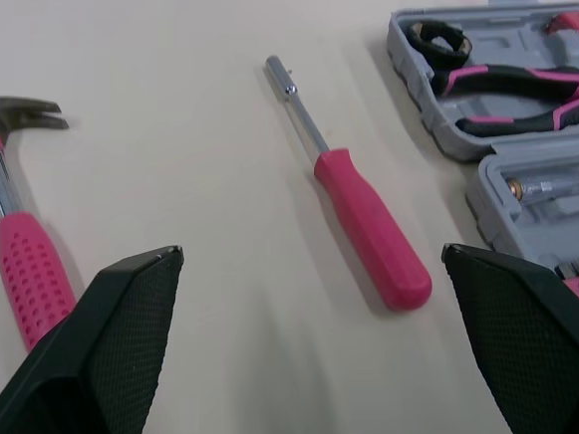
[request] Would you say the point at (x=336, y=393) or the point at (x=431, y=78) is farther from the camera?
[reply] The point at (x=431, y=78) is deeper.
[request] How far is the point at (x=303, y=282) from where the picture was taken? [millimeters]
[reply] Depth: 189 mm.
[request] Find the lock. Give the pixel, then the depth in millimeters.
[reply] I can't tell, because I don't see any lock.
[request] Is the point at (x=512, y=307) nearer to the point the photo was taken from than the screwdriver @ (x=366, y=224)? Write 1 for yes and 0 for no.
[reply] 1
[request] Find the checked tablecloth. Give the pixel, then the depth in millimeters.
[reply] I'd need a view that shows the checked tablecloth, and this one doesn't.
